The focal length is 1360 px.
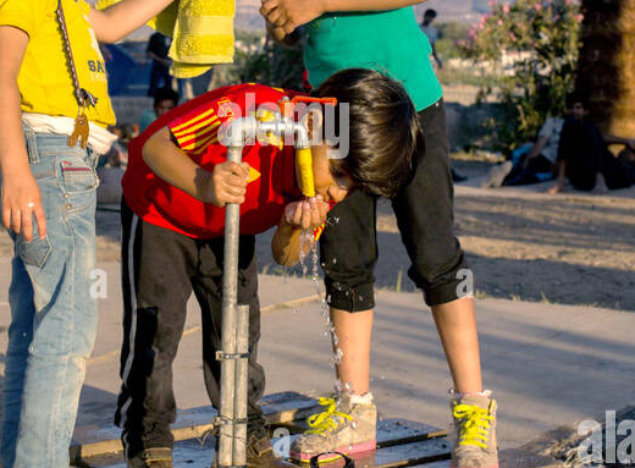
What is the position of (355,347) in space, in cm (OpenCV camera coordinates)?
(10, 30, 361)

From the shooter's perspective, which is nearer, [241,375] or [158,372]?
[241,375]

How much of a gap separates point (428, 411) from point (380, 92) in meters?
1.73

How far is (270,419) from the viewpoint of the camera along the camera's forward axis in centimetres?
379

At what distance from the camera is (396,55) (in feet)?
11.6

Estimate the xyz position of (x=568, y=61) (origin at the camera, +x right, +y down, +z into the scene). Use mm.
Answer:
(3162, -2173, 17125)

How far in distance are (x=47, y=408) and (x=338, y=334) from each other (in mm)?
932

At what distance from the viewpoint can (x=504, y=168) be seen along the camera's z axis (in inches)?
576

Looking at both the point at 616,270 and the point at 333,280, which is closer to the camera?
the point at 333,280

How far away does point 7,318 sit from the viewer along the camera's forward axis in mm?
5771

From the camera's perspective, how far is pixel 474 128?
1893 centimetres

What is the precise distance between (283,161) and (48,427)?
31.2 inches

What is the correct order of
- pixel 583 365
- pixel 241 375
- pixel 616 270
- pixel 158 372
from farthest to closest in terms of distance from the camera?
pixel 616 270 → pixel 583 365 → pixel 158 372 → pixel 241 375

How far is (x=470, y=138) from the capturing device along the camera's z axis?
18.9 meters

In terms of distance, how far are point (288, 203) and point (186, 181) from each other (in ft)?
0.79

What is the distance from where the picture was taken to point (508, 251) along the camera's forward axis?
9430 millimetres

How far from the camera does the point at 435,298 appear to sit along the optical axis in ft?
11.6

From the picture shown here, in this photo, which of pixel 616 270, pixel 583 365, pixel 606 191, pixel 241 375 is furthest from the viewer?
pixel 606 191

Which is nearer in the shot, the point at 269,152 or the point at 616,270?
the point at 269,152

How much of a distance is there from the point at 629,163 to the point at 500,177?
52.9 inches

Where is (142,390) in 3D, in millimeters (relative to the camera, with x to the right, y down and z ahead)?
(-411, 365, 3184)

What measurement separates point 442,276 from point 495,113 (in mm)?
15183

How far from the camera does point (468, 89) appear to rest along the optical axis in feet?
98.1
